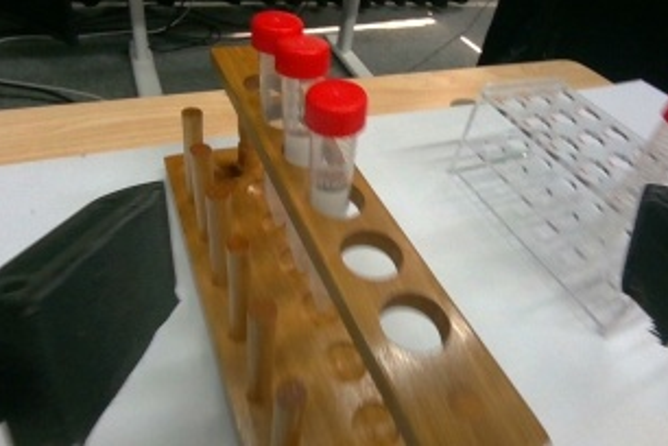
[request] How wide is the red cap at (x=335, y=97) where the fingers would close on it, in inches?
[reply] 0.8 in.
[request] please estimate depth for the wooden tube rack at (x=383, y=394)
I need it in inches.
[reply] 5.3 in.
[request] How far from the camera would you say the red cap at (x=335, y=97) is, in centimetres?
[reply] 15.5 cm.
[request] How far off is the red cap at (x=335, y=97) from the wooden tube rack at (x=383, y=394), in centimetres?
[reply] 9.2 cm.
